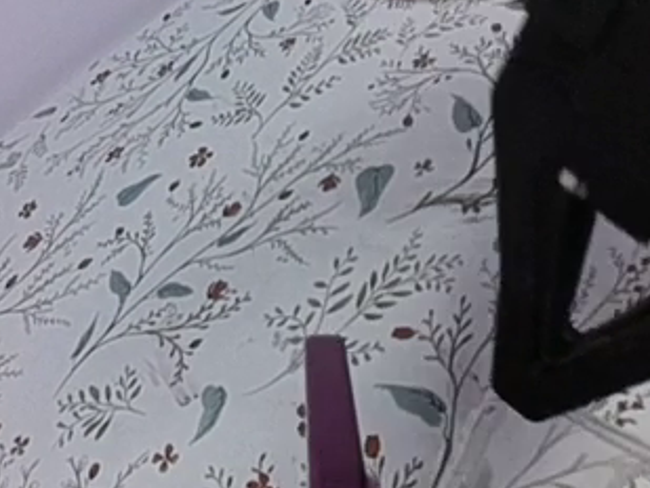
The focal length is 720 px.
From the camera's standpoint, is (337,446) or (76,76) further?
(76,76)

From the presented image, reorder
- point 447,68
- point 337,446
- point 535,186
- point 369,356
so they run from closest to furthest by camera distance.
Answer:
point 337,446 < point 535,186 < point 369,356 < point 447,68

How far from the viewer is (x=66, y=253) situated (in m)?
0.414

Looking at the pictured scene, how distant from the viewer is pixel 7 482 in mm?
313

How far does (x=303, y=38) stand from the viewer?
0.464 meters

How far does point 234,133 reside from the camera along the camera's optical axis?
424 mm

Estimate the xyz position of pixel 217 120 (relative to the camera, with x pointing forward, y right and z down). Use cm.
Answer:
(44.0, -6.7, -7.6)

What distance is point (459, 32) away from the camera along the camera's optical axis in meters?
0.400

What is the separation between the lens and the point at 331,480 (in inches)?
3.51

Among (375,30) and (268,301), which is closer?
(268,301)

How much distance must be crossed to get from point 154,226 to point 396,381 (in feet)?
0.608

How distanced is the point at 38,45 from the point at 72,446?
1.302 ft

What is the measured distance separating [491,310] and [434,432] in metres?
0.054

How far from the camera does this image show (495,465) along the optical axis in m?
0.233

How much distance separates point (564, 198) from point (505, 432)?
0.439ft

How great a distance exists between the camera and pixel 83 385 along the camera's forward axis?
1.104ft

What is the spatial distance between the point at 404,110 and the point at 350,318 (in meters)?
0.129

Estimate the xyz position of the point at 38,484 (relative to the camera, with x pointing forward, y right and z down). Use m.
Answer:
(0.306, -0.133, 0.114)

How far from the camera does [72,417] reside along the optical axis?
326 mm

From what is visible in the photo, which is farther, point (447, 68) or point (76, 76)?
point (76, 76)

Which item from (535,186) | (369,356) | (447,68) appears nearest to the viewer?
(535,186)

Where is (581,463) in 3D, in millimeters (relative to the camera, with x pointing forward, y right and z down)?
(220, 84, 74)

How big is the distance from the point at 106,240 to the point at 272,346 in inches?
5.96
